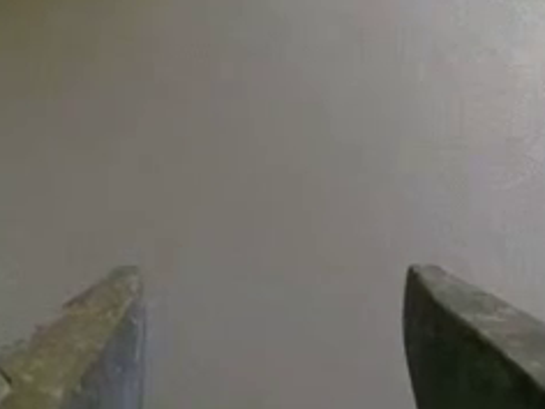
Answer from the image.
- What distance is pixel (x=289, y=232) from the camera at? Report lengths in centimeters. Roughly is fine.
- It's roughly 18 cm from the lens.
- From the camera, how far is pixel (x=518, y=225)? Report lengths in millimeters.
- About 220 mm.
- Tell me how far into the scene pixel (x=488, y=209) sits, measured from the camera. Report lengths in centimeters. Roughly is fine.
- Estimated at 22 cm.
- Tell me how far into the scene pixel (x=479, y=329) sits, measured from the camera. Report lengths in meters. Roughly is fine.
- I'd say 0.08 m.
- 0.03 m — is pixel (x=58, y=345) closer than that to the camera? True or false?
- False.
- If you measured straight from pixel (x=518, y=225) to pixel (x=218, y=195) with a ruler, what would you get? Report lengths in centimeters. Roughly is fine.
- They're about 9 cm apart.
